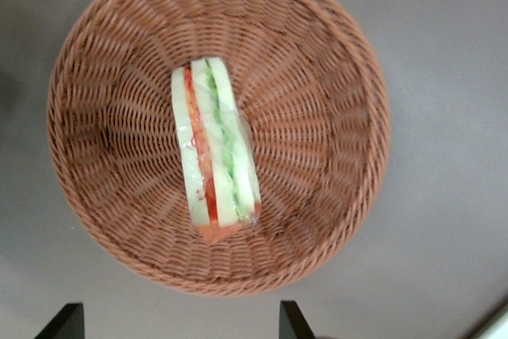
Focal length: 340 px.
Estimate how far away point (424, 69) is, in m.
0.303
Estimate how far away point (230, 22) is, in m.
0.304
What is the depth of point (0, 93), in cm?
35.5
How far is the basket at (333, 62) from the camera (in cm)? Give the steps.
True size ~ 29.0 cm
Edges: (47, 126), (389, 126)
Apparent size = 389 - 47 = 342 px
Distance = focal length * true size / apparent size = 340 * 29.0 / 342 = 28.8 cm
